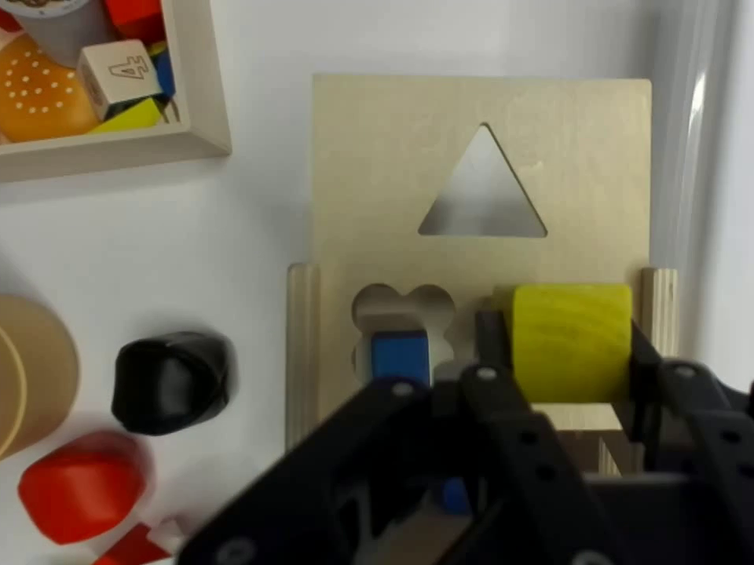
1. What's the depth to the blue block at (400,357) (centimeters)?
I'd say 30.2cm.
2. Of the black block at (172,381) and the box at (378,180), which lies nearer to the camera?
The box is closer to the camera.
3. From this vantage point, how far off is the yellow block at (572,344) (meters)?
0.148m, roughly.
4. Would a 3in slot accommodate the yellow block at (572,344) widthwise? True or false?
true
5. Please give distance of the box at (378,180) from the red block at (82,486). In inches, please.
My estimate is 9.2in.
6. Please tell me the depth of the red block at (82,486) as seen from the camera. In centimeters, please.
The red block at (82,486) sits about 30.0cm away.
